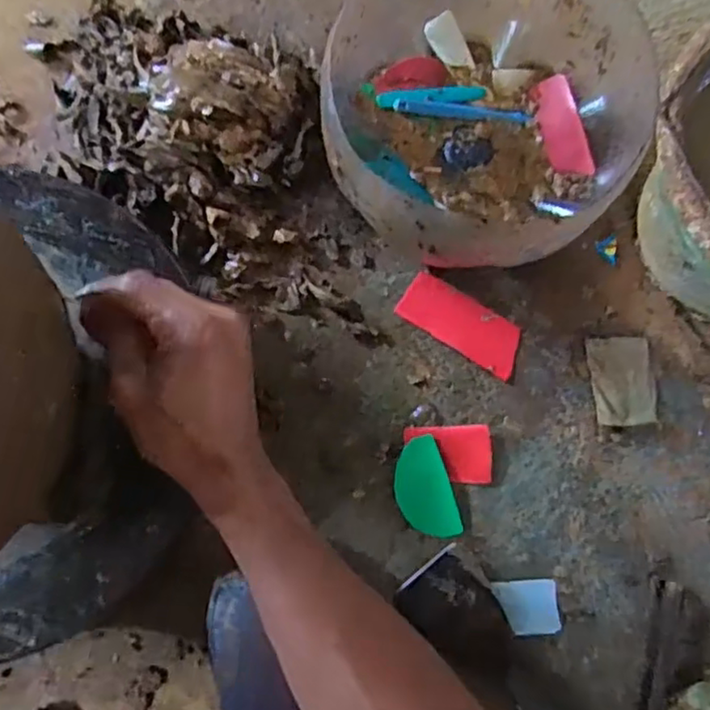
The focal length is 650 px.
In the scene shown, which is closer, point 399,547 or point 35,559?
point 35,559

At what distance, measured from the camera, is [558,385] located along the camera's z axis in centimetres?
55.3

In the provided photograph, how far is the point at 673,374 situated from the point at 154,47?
53.1 cm

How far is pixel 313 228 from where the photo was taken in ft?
1.88

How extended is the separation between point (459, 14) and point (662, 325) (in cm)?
33.6

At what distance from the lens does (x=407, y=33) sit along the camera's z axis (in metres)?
0.57

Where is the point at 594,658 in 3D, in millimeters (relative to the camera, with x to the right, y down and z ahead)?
(190, 241, 512)

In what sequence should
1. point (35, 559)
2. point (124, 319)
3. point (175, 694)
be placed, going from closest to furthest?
point (124, 319) → point (35, 559) → point (175, 694)

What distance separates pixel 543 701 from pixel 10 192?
554 millimetres

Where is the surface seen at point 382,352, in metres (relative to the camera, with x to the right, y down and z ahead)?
(0.023, -0.002, 0.557)

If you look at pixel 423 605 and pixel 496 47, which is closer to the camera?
pixel 423 605

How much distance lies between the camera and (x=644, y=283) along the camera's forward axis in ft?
1.90

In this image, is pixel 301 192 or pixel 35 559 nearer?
pixel 35 559

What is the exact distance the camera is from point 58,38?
594 millimetres

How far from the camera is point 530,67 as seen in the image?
595mm

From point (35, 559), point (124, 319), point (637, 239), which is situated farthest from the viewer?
point (637, 239)

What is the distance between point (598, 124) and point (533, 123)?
5.5 centimetres

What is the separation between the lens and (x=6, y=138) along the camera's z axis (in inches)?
22.66

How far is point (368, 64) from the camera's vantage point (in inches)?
22.49

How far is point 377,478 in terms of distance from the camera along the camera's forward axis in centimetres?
53.5

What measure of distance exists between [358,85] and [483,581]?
437 millimetres

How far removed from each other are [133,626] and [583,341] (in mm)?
439

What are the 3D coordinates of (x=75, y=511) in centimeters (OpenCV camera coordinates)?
(-19.1, 10.7, 44.1)
